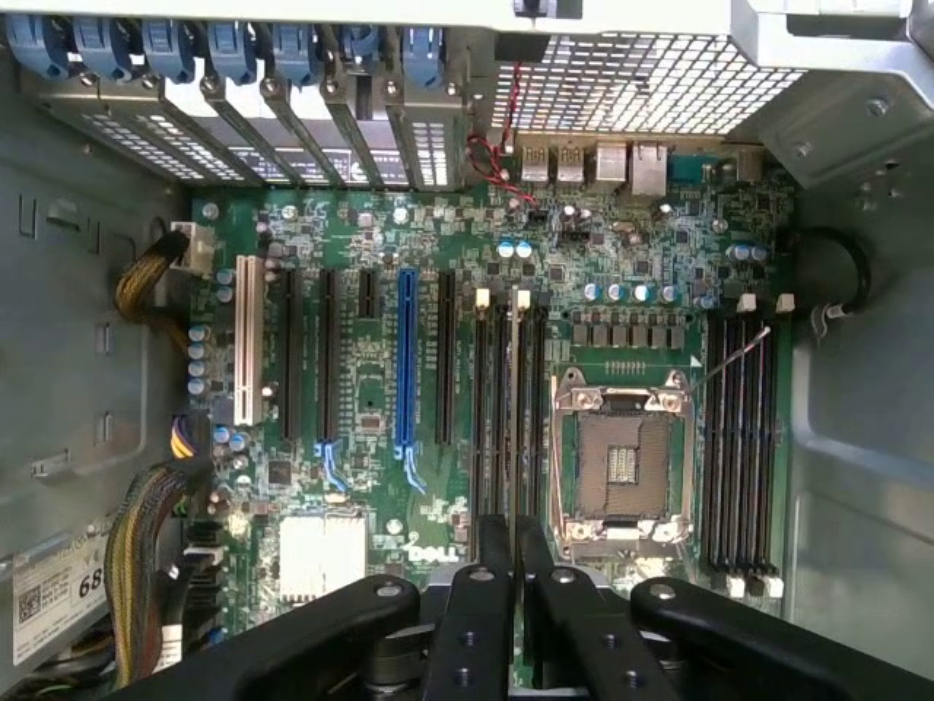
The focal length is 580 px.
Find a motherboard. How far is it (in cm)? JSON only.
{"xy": [419, 364], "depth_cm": 30.5}
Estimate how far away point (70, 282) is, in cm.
22.2
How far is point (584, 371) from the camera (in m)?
0.31
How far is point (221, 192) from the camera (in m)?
0.30
